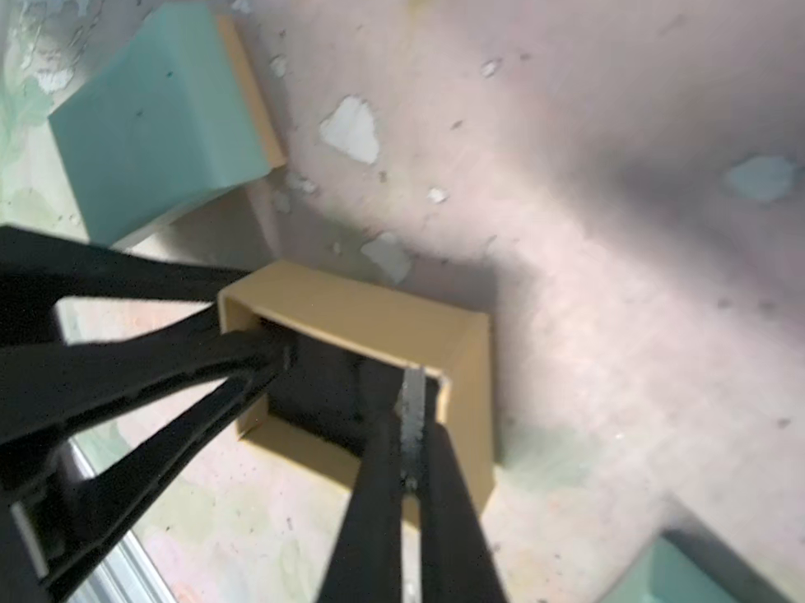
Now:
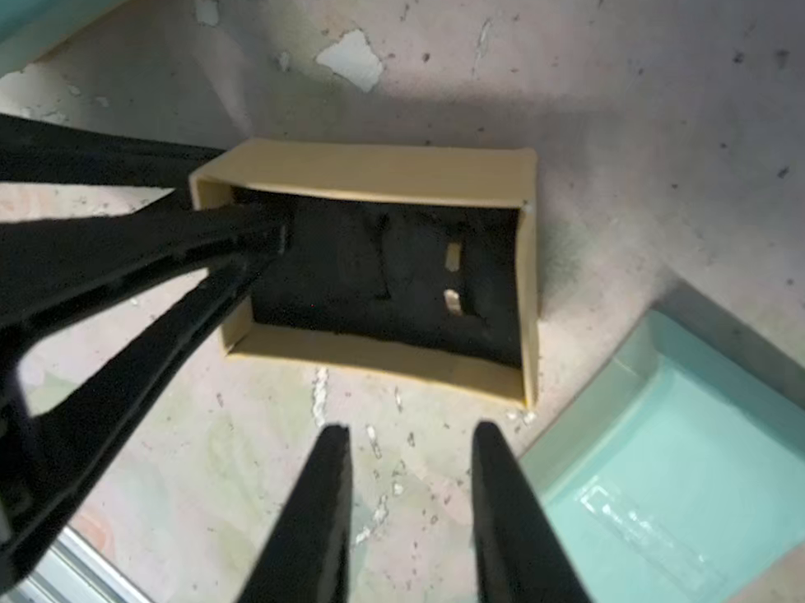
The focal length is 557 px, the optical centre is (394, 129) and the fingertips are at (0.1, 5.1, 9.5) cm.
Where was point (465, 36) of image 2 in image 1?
[474, 249]
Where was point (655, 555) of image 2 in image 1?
out of view
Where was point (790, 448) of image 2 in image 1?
out of view
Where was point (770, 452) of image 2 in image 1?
out of view
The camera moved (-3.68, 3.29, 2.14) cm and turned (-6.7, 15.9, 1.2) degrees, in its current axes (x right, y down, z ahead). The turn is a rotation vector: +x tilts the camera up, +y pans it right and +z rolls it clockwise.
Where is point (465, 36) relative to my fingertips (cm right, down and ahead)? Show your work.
In image 1: (474, 249)
Lens distortion: small, but non-square pixels can throw off triangulation
Estimated depth ≈ 13.2 cm
Right of the camera = (x - centre x) × depth / focal length = (465 - 394) × 13.2 / 557 = 1.7 cm
Down from the camera = (y - centre y) × depth / focal length = (36 - 129) × 13.2 / 557 = -2.2 cm
Offset = (right, down, depth) - fingertips = (1.7, -2.2, 13.2) - (0.1, 5.1, 9.5) = (1.6, -7.3, 3.7) cm
Is that point where the fingertips would close? no
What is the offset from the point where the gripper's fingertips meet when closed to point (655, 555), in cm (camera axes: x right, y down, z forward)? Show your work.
In image 1: out of view, so can't triangulate
Estimated depth ≈ 13.6 cm
Right of the camera ≈ 6.4 cm
Down from the camera ≈ 9.7 cm
Offset = (right, down, depth) - fingertips = (6.4, 9.7, 13.6) - (0.1, 5.1, 9.5) = (6.3, 4.6, 4.1) cm
Is that point where the fingertips would close? no
